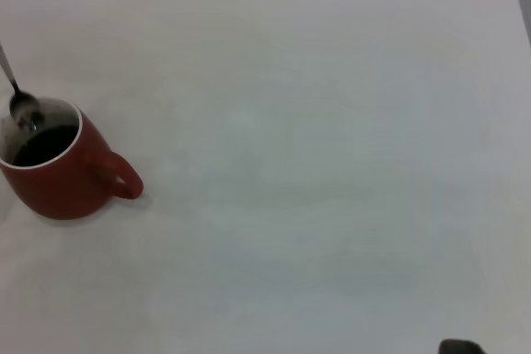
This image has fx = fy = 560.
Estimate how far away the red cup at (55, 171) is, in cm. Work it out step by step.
Real size ≈ 9.9 cm
Endpoints: (23, 201), (99, 133)
Size in pixels = √((99 - 23)² + (201 - 133)²) = 102 px
Distance from the camera = focal length × real size / size in pixels = 560 × 9.9 / 102 = 54.4 cm
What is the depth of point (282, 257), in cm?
52.6
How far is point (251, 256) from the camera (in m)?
0.527
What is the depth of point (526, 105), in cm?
61.1
